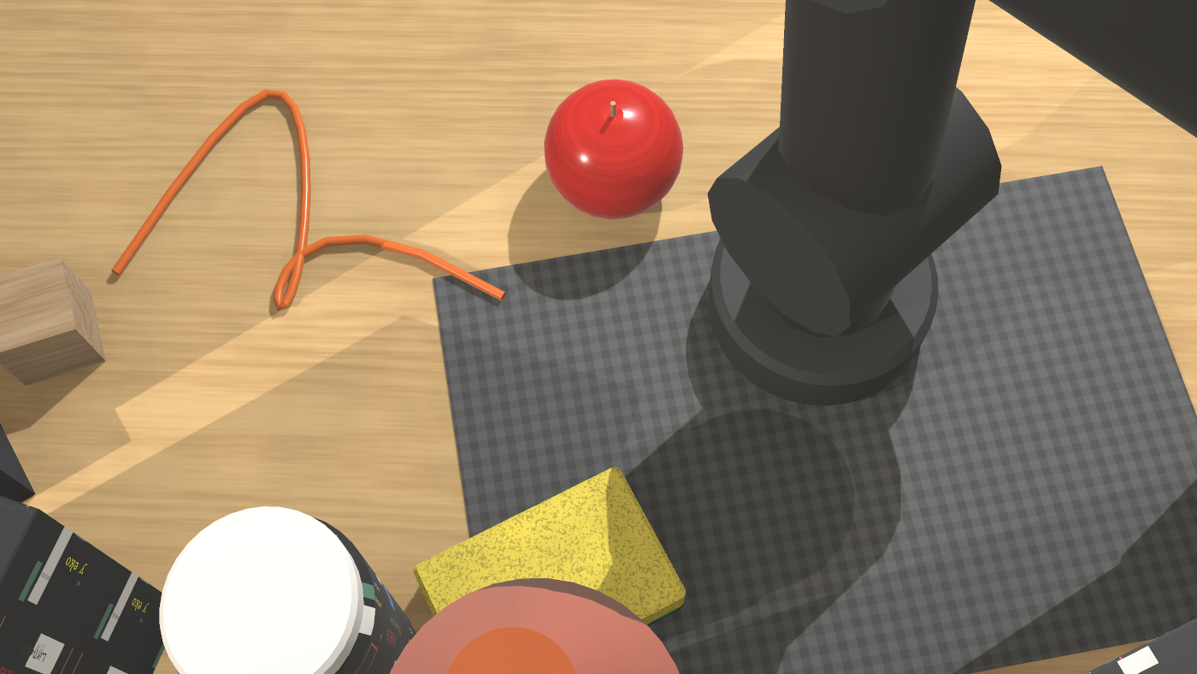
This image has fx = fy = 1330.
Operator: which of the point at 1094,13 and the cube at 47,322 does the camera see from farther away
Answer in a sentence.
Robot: Between the cube at 47,322 and the point at 1094,13, the one that lies farther from the camera is the cube at 47,322.
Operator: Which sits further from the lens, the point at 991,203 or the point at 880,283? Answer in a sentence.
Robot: For the point at 880,283 versus the point at 991,203, the deeper object is the point at 991,203.
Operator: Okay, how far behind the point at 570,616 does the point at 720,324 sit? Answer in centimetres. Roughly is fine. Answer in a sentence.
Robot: From the camera, the point at 720,324 is more distant than the point at 570,616 by 29 centimetres.
